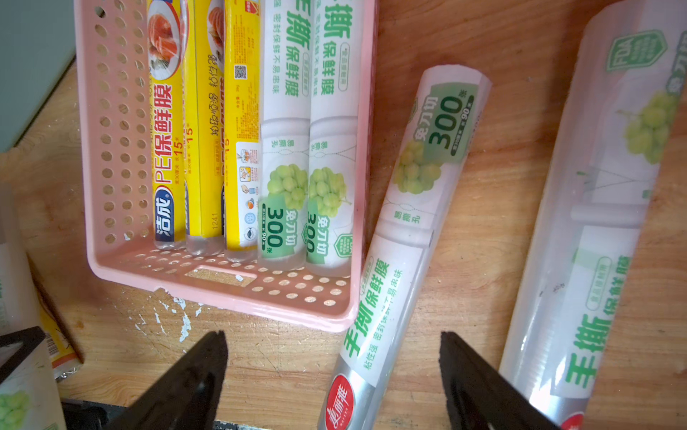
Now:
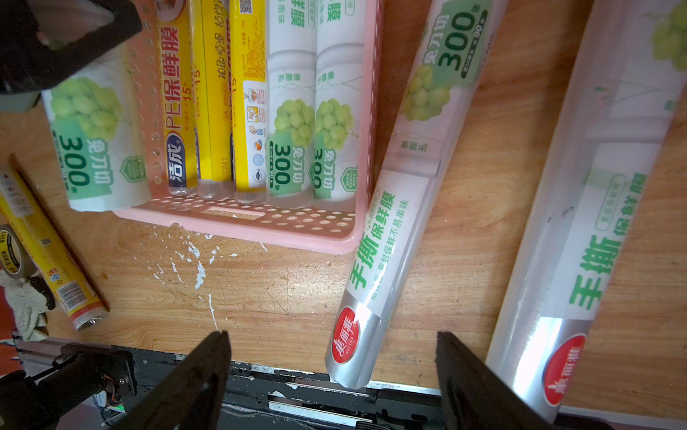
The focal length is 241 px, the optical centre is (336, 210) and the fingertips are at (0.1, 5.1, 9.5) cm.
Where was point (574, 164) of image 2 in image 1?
[562, 242]
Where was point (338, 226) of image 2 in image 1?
[332, 295]
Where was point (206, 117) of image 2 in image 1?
[198, 173]
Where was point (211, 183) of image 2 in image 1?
[200, 240]
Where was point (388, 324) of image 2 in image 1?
[384, 392]
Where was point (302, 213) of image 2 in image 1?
[295, 274]
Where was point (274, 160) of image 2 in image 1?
[266, 223]
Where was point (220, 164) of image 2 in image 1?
[211, 220]
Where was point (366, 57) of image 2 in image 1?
[359, 129]
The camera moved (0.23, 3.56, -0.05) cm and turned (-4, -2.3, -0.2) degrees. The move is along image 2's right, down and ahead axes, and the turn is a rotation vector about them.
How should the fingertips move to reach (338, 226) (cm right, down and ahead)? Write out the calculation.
Match in image 1: (332, 295)
Lens distortion: small, but non-square pixels can throw off triangulation
Depth ≈ 18.6 cm
Right of the camera = (x - centre x) · depth / focal length = (338 - 336) · 18.6 / 241 = 0.2 cm
Down from the camera = (y - centre y) · depth / focal length = (226 - 210) · 18.6 / 241 = 1.2 cm
Offset = (right, down, depth) - fingertips = (0.2, 1.2, 18.6) - (0.1, 5.1, 9.5) = (0.1, -3.9, 9.1) cm
Would closing now pinch that exact spot? no
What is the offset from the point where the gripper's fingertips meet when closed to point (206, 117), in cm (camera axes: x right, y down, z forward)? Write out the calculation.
Match in image 1: (198, 173)
Lens distortion: small, but non-square pixels can throw off triangulation
Depth ≈ 23.5 cm
Right of the camera ≈ -12.7 cm
Down from the camera ≈ -8.5 cm
Offset = (right, down, depth) - fingertips = (-12.7, -8.5, 23.5) - (0.1, 5.1, 9.5) = (-12.8, -13.6, 14.0) cm
Would closing now pinch that exact spot? no
